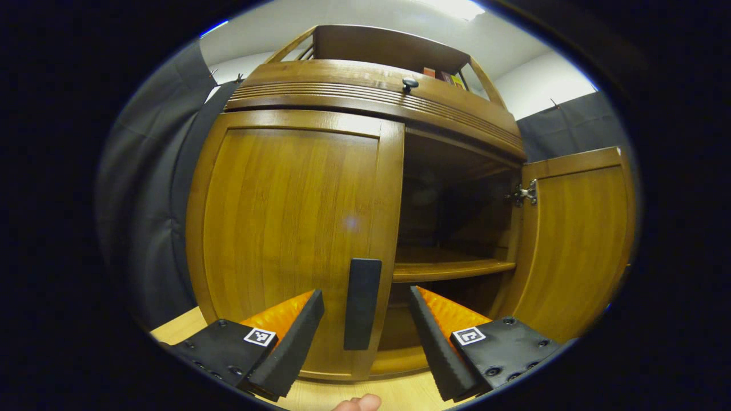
**I'd like the distance from the camera to the surface at (271, 193).**
0.18 metres.

**Which one is deeper in the image, the surface at (212, 194) or the surface at (479, 305)?**
The surface at (479, 305).

**If I'm looking through this camera, how far away is the surface at (454, 154)?**
0.29 metres.

**What's the range from the camera to the surface at (290, 104)?**
0.19 metres.

**Say whether the surface at (495, 258) is located less than 0.2 metres from the camera that shot this. (yes/no)**
No.

**If I'm looking through this camera, how far away is the surface at (506, 193)?**
0.28 metres.

**Any idea how far the surface at (495, 258) is from the surface at (454, 154)?**
0.24 metres.

